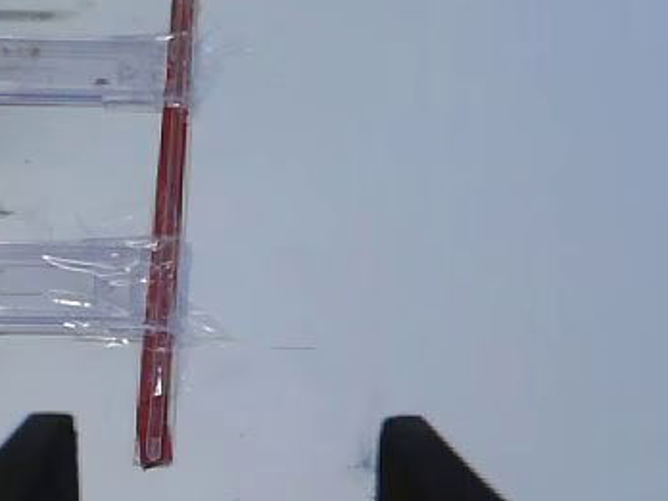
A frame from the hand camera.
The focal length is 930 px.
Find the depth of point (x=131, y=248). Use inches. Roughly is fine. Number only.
13

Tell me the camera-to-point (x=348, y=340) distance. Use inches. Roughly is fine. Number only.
13

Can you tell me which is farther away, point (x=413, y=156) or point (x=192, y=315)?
point (x=413, y=156)

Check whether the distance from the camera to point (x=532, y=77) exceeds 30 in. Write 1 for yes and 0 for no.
0

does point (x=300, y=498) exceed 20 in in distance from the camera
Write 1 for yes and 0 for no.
0

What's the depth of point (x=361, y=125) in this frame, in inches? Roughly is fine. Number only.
15

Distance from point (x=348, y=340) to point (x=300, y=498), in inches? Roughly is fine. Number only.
2

